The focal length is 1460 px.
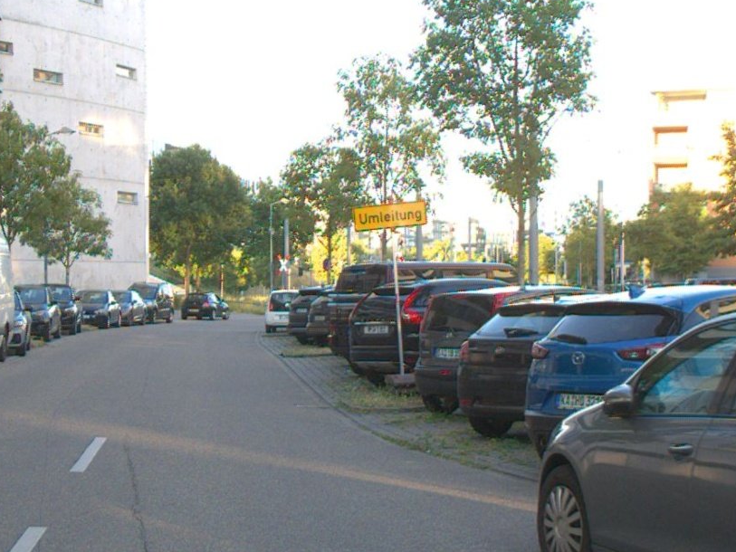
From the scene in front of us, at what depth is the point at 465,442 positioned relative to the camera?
15352 millimetres

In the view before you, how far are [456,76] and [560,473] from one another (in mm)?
14417

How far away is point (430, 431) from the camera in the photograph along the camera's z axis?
1493 centimetres

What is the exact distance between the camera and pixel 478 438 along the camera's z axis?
1563 centimetres

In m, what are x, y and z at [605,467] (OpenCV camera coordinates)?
(1.18, 0.91, 7.53)

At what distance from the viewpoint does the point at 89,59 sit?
7235cm

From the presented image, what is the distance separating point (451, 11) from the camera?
870 inches

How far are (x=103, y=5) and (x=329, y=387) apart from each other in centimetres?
5350

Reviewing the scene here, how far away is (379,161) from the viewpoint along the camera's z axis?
1407 inches

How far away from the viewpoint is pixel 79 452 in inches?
550

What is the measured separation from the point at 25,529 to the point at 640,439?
13.5ft

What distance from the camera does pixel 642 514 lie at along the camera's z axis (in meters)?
7.09

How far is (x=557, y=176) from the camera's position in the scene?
22920 mm

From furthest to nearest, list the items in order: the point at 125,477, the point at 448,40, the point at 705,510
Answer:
the point at 448,40, the point at 125,477, the point at 705,510

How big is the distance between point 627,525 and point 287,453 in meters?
7.39

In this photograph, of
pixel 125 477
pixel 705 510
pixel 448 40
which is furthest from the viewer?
pixel 448 40

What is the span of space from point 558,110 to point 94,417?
8.89 m

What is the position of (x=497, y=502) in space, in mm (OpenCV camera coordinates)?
(946, 1596, 10970)

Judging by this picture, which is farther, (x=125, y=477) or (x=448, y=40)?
(x=448, y=40)

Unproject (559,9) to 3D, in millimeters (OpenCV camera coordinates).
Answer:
(2795, -3767, 22131)

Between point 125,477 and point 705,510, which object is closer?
point 705,510

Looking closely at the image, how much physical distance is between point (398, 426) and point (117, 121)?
59.4 meters
